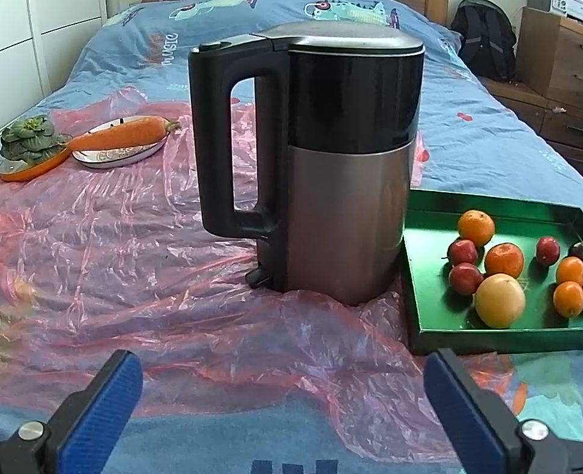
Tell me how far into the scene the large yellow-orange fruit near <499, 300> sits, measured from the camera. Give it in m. about 0.293 metres
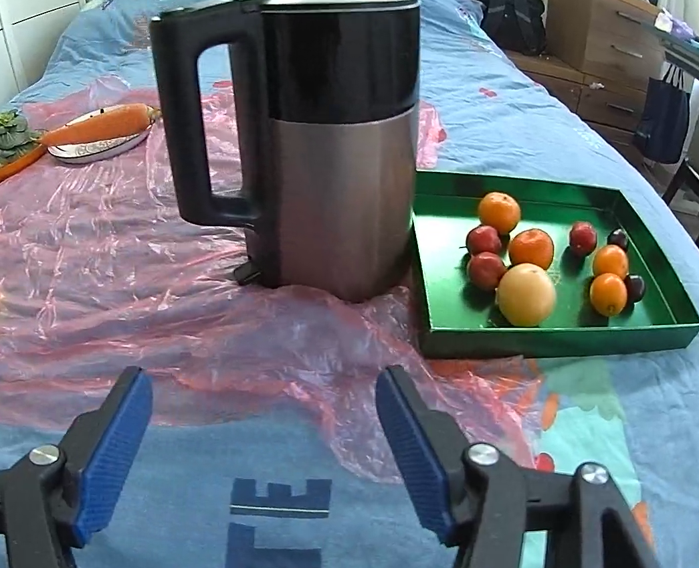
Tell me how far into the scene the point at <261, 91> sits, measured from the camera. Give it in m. about 0.228 metres
